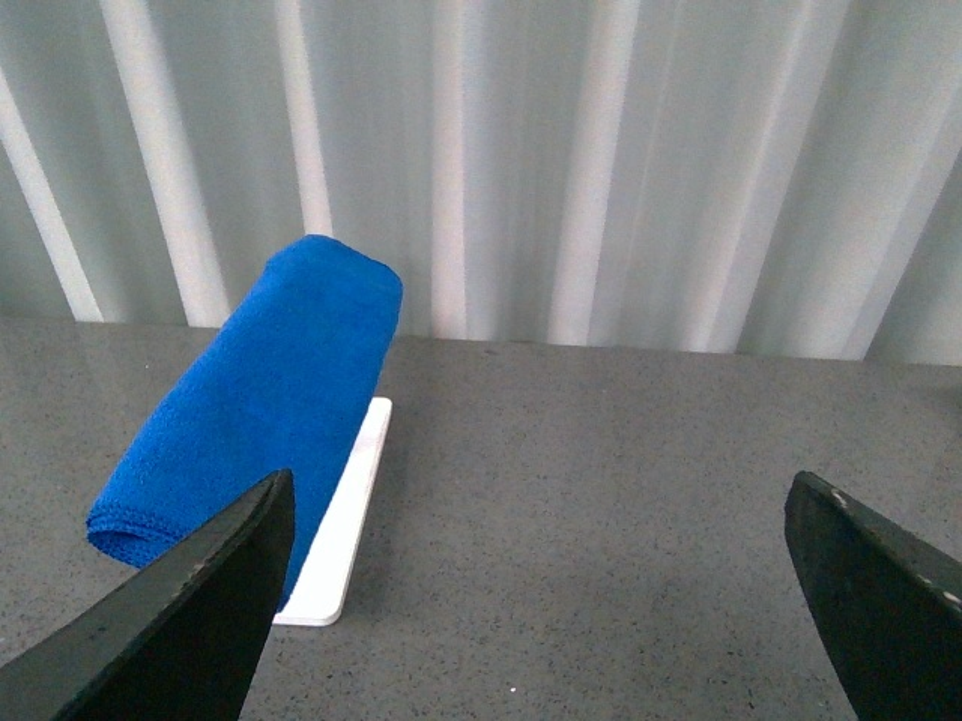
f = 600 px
Are my finger tips less than 20cm off from the blue towel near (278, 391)?
no
